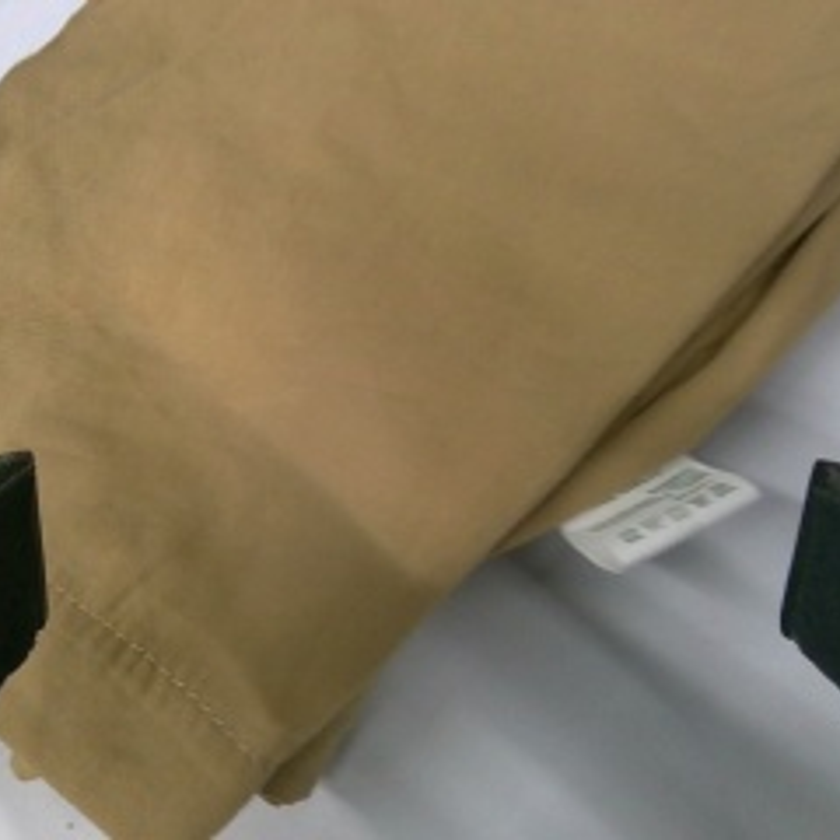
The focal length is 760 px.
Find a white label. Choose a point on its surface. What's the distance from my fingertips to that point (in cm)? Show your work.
Where the fingertips would meet: at (395, 464), depth ≈ 11.2 cm
White label: at (659, 512), depth ≈ 11.7 cm
Ahead = object depth - fingertip depth = 11.7 - 11.2 = 0.5 cm
Right of the fingertips ≈ 4.1 cm
Down from the fingertips ≈ 0.8 cm
Total distance = √(ahead² + right² + down²) = √(0.5² + 4.1² + 0.8²) = 4.2 cm
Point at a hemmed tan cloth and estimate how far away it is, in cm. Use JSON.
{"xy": [330, 299], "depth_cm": 14.0}
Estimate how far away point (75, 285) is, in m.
0.162
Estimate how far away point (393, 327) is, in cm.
13.3
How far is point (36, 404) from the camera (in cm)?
14.5
